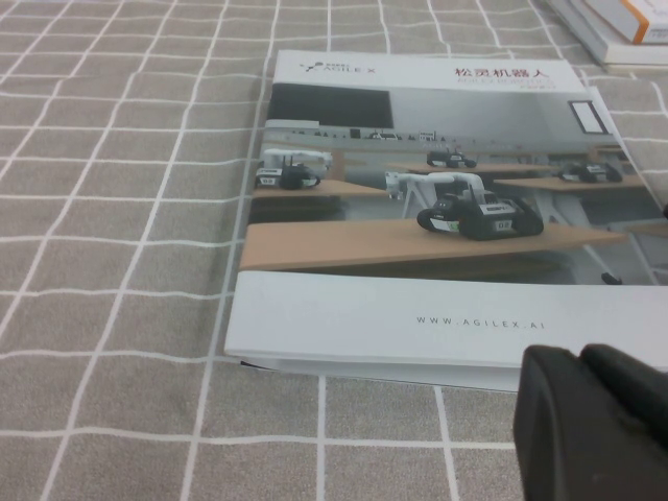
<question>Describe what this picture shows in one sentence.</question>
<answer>A white-bordered AgileX brochure with a photo of robots on its cover lies on a grey cloth with a white grid pattern, with part of a black gripper at the lower right and more flat white items in the top right corner.</answer>
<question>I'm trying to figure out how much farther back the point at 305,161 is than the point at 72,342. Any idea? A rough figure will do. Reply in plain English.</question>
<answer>Relative to the point at 72,342, the point at 305,161 is further back by 6 cm.</answer>
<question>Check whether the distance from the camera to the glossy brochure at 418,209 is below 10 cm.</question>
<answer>Nope</answer>
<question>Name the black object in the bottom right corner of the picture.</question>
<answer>Part of the robot's gripper</answer>
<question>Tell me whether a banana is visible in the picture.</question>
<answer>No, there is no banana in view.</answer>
